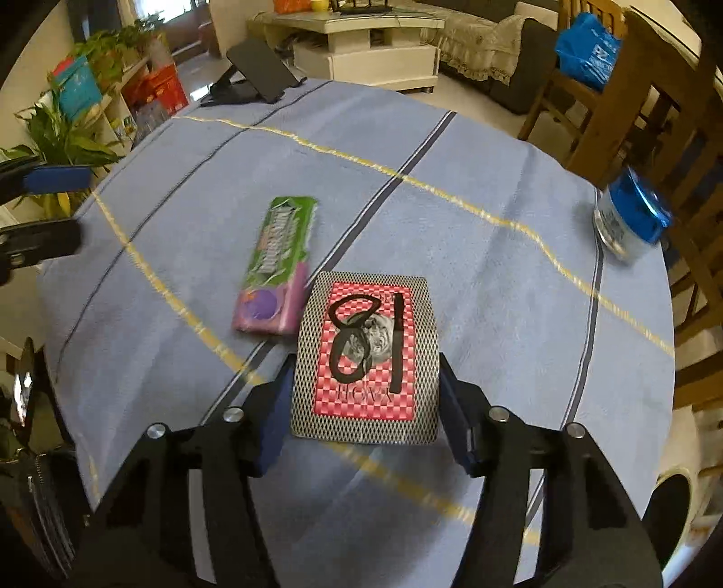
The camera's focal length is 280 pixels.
- Checking: how far is the green wrapper @ x=276, y=267 from my camera right now?
- 126 millimetres
- Pixel x=472, y=416 is how far from the camera?
- 76 millimetres
- What's the depth to the tablecloth @ x=475, y=281?
- 142 millimetres
- How far is the green wrapper @ x=276, y=267 located from the red card pack @ x=366, y=358?
- 60 millimetres
